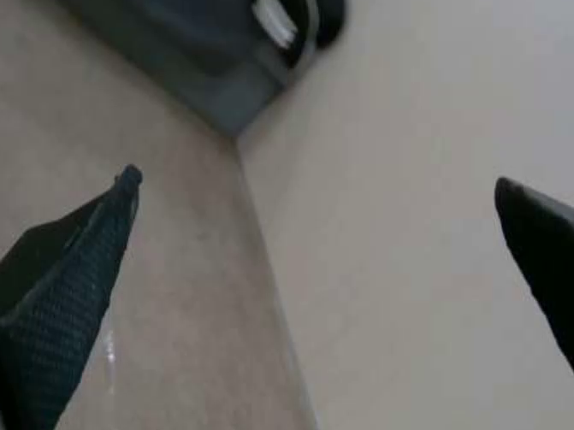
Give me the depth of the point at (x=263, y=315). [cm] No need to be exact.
Approx. 73 cm
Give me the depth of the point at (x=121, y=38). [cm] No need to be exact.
Approx. 77 cm
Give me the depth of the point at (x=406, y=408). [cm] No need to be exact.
Approx. 66 cm
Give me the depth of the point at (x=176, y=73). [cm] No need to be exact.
Approx. 86 cm
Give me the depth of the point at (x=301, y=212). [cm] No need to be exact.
Approx. 87 cm
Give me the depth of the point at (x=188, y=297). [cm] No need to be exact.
Approx. 59 cm
